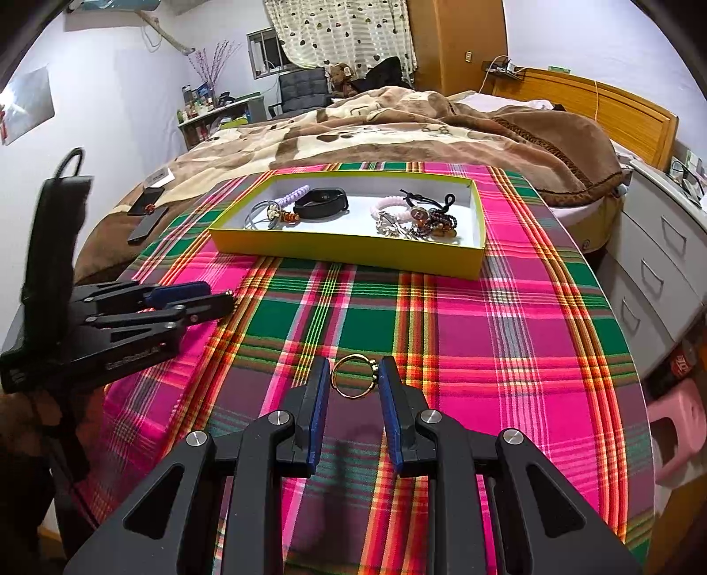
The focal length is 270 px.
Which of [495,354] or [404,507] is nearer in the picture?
[404,507]

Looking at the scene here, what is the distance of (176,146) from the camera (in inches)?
68.99

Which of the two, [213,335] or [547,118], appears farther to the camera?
[547,118]

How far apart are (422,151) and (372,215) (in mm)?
482

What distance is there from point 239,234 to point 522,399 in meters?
0.282

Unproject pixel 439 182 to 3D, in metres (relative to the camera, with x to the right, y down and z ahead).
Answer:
(0.108, -0.139, 0.299)

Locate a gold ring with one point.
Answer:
(354,376)

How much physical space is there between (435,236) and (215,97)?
2.827m

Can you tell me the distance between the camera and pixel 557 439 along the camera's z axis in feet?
0.366

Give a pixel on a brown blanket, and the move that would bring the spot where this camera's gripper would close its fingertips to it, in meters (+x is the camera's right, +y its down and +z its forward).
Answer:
[398,123], offset (0.181, -0.711, 0.767)

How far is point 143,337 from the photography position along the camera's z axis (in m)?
0.106

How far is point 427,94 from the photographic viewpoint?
1.085 meters

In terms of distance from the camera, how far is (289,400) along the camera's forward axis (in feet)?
0.299

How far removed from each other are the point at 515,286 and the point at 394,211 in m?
0.161

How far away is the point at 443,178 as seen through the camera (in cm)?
29.6

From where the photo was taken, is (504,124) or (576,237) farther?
(504,124)

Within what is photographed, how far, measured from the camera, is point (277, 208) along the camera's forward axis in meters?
0.303

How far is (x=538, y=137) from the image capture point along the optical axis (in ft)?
2.007

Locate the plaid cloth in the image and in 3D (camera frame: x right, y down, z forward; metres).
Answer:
[486,336], at (0.095, 0.028, 0.174)

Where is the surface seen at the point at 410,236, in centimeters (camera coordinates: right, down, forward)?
(5.7, -5.9, 25.6)
